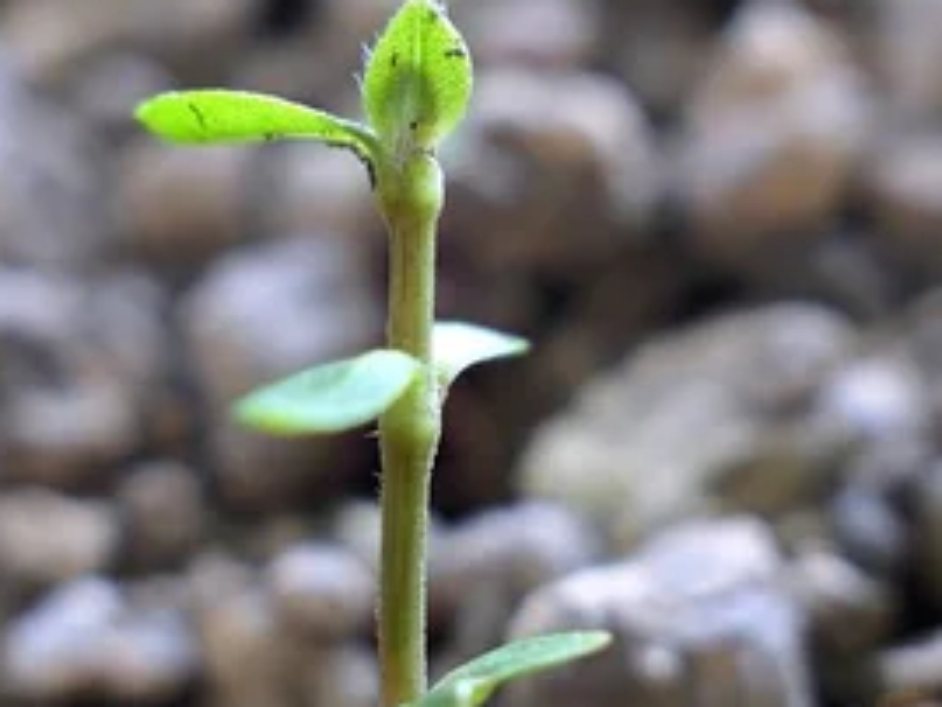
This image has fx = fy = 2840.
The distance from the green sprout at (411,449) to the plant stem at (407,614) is 0.8 cm.
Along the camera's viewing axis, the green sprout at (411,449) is 13.3 cm out.
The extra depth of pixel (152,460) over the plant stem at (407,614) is 6.8 cm.
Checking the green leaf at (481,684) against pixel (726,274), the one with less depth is the green leaf at (481,684).
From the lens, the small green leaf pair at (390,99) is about 13.3 cm away.
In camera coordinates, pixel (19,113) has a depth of 23.1 cm.
